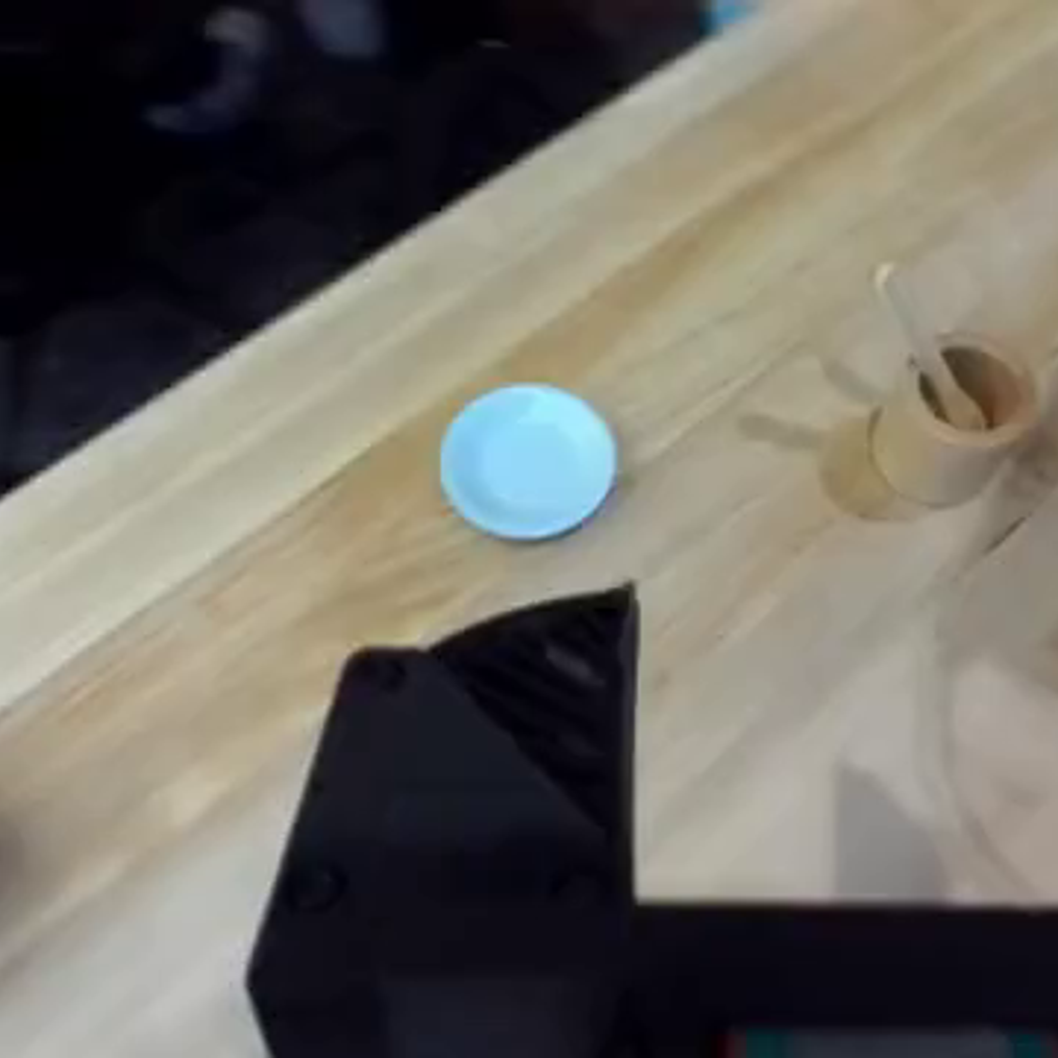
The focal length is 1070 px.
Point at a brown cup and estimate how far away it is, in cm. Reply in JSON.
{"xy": [936, 456], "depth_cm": 46.5}
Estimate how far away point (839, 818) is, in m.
0.444
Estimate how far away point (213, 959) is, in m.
0.415
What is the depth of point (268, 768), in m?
0.443
